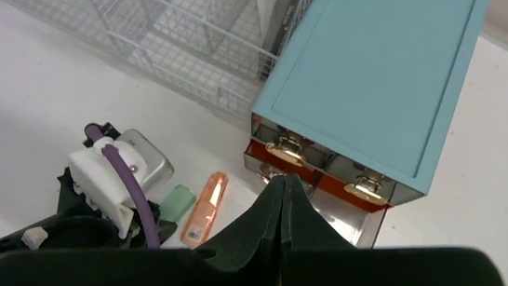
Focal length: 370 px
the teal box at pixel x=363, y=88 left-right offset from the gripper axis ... right by 6.3cm
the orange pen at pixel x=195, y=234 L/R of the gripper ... left
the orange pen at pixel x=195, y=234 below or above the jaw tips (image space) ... below
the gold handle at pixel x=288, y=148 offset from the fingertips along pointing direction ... 12.0cm
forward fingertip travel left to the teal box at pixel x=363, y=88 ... 16.3cm
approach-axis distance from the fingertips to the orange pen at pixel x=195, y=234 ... 9.1cm
